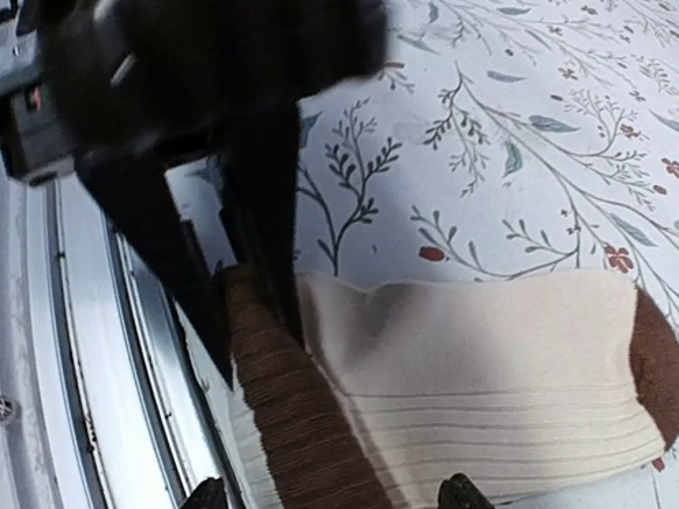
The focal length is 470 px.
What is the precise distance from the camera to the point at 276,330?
0.129 meters

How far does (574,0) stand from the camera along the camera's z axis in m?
0.341

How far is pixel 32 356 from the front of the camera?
0.151m

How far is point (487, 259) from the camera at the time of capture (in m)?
0.184

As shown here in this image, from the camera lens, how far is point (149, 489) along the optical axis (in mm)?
131

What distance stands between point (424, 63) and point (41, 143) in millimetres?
225

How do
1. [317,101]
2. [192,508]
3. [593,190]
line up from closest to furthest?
[192,508] → [593,190] → [317,101]

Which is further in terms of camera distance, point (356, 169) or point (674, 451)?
point (356, 169)

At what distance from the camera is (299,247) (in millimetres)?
185

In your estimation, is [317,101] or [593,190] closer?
[593,190]

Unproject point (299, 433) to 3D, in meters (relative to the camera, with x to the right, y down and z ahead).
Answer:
(-0.010, 0.045, 0.110)

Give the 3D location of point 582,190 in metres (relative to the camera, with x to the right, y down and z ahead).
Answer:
(0.121, -0.032, 0.209)

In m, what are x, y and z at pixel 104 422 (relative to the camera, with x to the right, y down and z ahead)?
(-0.082, 0.059, 0.142)

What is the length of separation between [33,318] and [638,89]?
38.0cm

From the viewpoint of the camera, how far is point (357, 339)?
0.158 meters

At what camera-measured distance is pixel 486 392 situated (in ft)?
0.484

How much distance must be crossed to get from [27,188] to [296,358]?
17.5 centimetres

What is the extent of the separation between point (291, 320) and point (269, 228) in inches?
1.15

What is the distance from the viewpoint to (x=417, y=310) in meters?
0.164

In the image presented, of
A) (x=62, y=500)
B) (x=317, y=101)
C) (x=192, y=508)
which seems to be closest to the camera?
(x=192, y=508)

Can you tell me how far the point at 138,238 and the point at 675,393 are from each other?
18.0cm

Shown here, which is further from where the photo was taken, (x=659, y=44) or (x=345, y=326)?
(x=659, y=44)

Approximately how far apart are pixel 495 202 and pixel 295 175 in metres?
0.116
